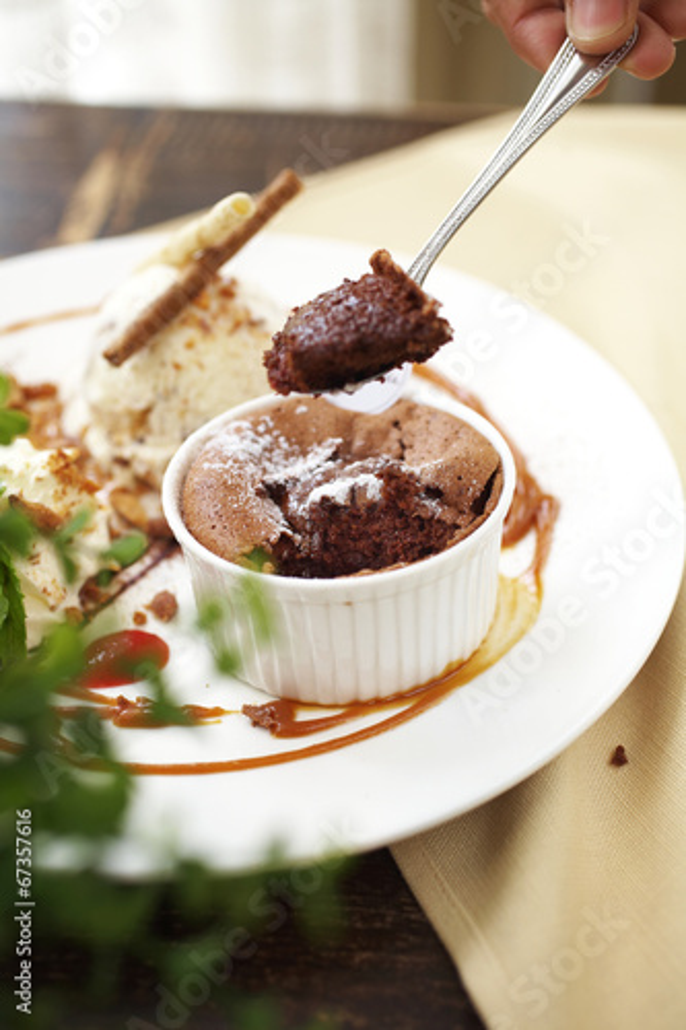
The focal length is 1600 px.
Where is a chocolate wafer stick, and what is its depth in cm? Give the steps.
Pixel: (202, 270)
Opposite edges: (110, 361), (297, 178)
Apparent size = sqrt((297 - 110)^2 + (361 - 178)^2) = 262 px
True size ≈ 7.7 cm
Depth = focal length * true size / apparent size = 1600 * 7.7 / 262 = 47.0 cm
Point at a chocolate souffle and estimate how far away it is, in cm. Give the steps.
Pixel: (338, 489)
Opposite edges: (182, 497), (499, 476)
Apparent size = sqrt((499 - 182)^2 + (497 - 476)^2) = 318 px
True size ≈ 7.8 cm
Depth = focal length * true size / apparent size = 1600 * 7.8 / 318 = 39.2 cm
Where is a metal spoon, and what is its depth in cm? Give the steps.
Pixel: (503, 159)
Opposite edges: (347, 406), (635, 27)
Apparent size = sqrt((635 - 347)^2 + (406 - 27)^2) = 476 px
True size ≈ 12.1 cm
Depth = focal length * true size / apparent size = 1600 * 12.1 / 476 = 40.7 cm
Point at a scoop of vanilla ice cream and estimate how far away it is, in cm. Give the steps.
Pixel: (172, 371)
Opposite edges: (93, 456), (252, 291)
Apparent size = sqrt((252 - 93)^2 + (456 - 291)^2) = 229 px
True size ≈ 6.8 cm
Depth = focal length * true size / apparent size = 1600 * 6.8 / 229 = 47.5 cm
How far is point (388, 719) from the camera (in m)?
0.373
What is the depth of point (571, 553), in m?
0.418
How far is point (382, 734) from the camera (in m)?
0.367
